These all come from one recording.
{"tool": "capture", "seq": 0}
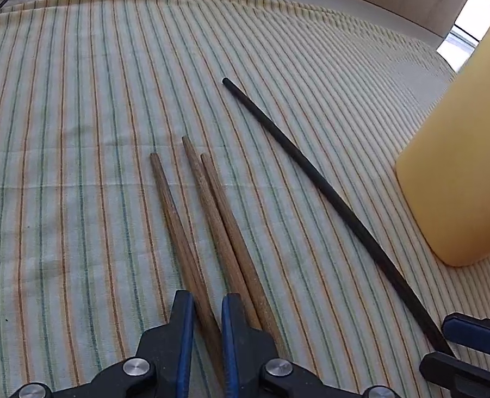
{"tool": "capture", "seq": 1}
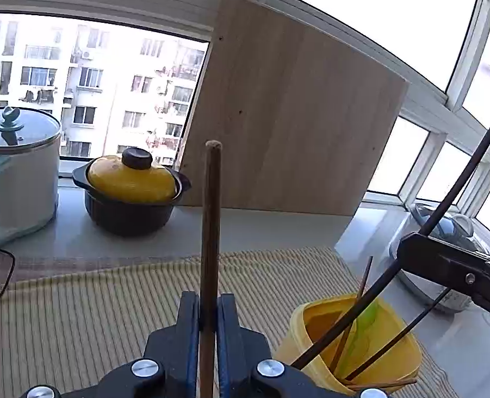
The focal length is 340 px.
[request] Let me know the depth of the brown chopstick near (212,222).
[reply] 107 mm.
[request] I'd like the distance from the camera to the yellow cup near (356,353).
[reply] 350 mm.
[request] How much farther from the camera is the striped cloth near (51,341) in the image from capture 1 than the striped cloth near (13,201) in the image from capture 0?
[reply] 182 mm.
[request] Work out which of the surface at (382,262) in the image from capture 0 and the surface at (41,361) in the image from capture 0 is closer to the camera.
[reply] The surface at (41,361) in the image from capture 0.
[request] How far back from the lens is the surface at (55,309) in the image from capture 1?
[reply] 339 mm.
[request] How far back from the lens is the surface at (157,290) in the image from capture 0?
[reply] 123 mm.
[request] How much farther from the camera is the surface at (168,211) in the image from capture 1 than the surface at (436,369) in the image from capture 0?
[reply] 407 mm.
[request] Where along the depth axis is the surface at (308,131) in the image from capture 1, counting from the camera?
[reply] 720 mm.
